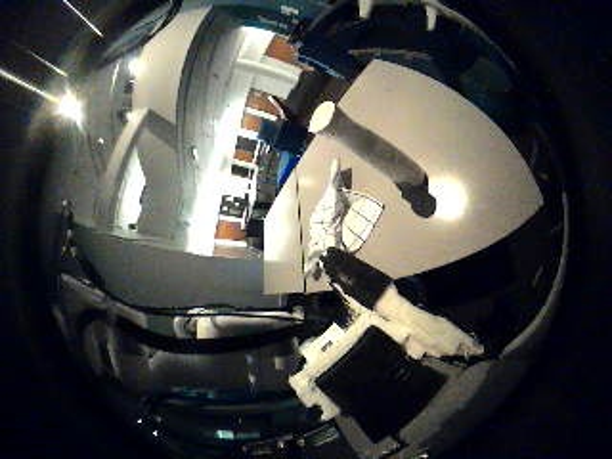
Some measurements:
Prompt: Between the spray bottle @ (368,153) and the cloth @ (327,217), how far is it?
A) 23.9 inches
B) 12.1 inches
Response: B

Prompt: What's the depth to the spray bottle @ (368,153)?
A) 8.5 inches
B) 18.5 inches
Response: A

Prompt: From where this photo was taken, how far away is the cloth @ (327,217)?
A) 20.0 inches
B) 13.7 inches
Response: A

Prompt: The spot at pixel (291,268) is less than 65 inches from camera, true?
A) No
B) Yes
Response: B

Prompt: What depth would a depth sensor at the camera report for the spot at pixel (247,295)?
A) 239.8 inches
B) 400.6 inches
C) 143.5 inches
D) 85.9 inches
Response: D

